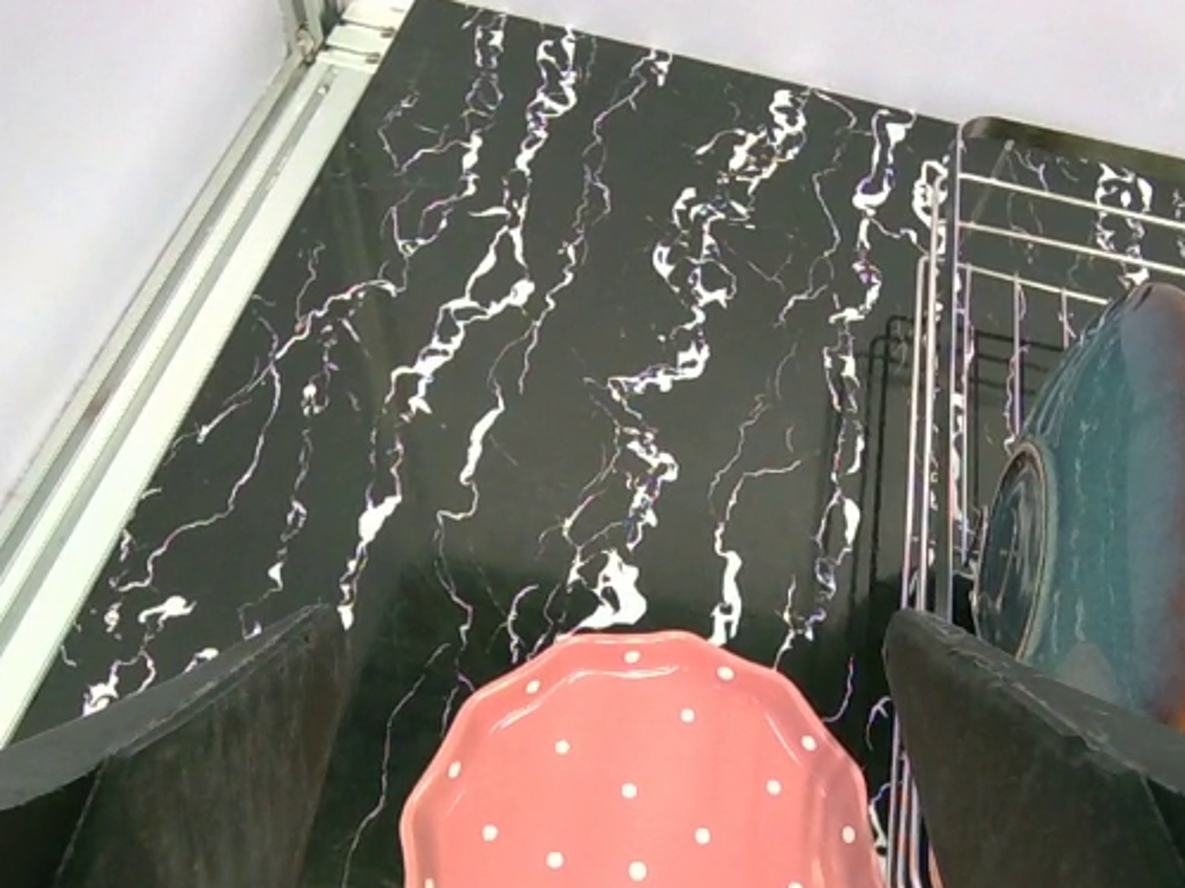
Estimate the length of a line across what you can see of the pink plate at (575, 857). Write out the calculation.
True span ~ 19.4 cm
Opposite edges: (407, 857), (875, 857)
Apparent span = 875 - 407 = 468 px
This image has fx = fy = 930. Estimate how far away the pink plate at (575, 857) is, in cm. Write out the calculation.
Depth = focal length * true span / apparent span = 930 * 19.4 / 468 = 38.6 cm
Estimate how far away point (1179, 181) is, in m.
0.644
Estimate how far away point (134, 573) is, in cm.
42.8
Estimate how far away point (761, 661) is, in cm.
44.3
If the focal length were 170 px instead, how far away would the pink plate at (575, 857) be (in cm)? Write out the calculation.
Depth = focal length * true span / apparent span = 170 * 19.4 / 468 = 7.0 cm
